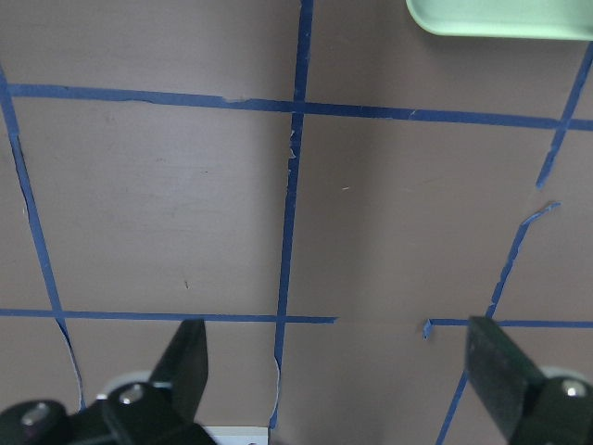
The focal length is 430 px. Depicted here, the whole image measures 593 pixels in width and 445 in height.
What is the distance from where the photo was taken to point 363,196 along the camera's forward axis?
0.41 metres

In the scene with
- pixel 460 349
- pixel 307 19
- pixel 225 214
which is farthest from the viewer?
pixel 460 349

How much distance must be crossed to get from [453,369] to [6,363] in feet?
1.73

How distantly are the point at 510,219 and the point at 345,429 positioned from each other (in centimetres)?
35.6

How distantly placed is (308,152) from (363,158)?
0.05 metres

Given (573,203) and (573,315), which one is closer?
(573,203)

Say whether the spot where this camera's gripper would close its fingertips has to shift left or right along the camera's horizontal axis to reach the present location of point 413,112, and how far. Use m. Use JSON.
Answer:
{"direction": "right", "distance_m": 0.083}

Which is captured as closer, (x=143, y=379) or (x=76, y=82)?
(x=76, y=82)

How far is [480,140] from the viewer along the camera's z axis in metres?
0.39

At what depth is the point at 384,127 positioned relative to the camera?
0.38 meters

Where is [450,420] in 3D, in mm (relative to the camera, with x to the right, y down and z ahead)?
(200, 271, 589)

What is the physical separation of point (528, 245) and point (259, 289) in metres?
0.28

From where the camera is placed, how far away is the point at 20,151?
367 millimetres

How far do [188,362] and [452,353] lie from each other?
0.47m

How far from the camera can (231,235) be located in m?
0.42

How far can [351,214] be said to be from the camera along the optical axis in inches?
16.49

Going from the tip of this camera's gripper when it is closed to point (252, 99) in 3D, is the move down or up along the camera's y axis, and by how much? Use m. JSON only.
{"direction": "up", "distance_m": 0.139}

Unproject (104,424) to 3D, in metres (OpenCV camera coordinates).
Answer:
(-0.042, 0.043, 0.091)

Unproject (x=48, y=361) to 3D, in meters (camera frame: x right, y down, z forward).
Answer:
(-0.290, 0.159, 0.490)

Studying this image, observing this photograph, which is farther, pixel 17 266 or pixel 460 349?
pixel 460 349

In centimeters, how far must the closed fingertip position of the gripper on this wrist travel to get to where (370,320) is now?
34.3

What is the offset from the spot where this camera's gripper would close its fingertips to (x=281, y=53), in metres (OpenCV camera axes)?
(-0.030, -0.171, 0.183)

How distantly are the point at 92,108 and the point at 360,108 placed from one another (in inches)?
8.74

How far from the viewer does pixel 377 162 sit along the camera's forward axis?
39.4 centimetres

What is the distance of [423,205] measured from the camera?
0.42m

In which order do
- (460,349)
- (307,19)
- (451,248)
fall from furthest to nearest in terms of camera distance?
(460,349) > (451,248) > (307,19)

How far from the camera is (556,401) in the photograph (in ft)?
0.31
